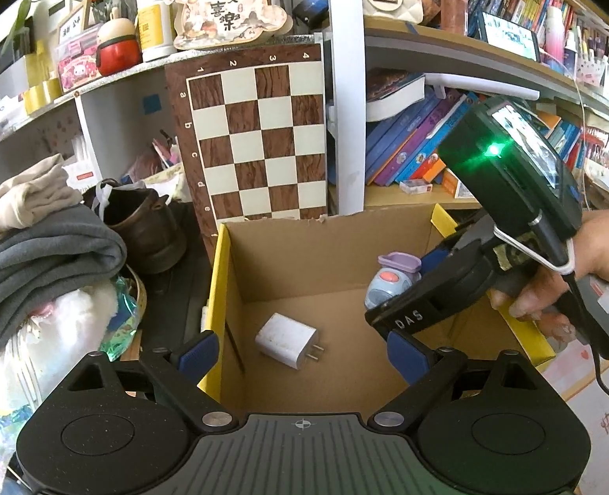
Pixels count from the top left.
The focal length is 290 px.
> Looking at this photo, what's the depth of the spot at pixel (131, 99)?
(A) 0.824 m
(B) 0.494 m
B
> How far apart, point to point, are the spot at pixel (415, 288) and the spot at pixel (536, 290)?
(A) 0.112 m
(B) 0.051 m
(C) 0.165 m
(D) 0.076 m
D
> How far does the camera sit from the spot at pixel (415, 288)?
(A) 0.253 m
(B) 0.163 m
B
> Find the distance between the spot at pixel (180, 192) and the camera.
(A) 0.231 m
(B) 0.452 m
(C) 0.118 m
B
> How far does the camera sit from the spot at pixel (536, 290)?
(A) 0.127 m
(B) 0.058 m
A
> Distance from camera: which is greater, the spot at pixel (490, 58) or the spot at pixel (225, 108)?
(A) the spot at pixel (490, 58)
(B) the spot at pixel (225, 108)
A
> What's the depth to the spot at pixel (70, 197)?
(A) 0.249 m
(B) 0.487 m
A
